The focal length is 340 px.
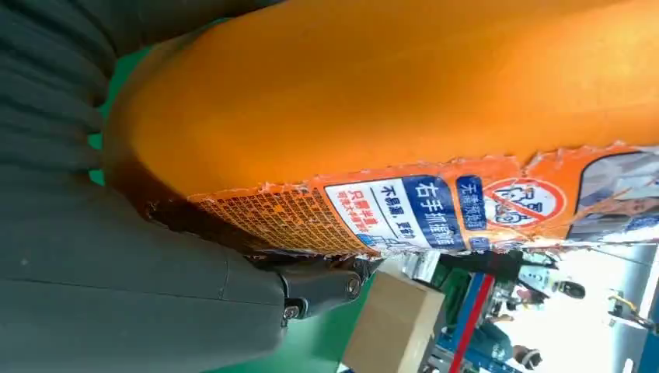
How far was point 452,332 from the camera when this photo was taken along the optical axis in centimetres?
233.1
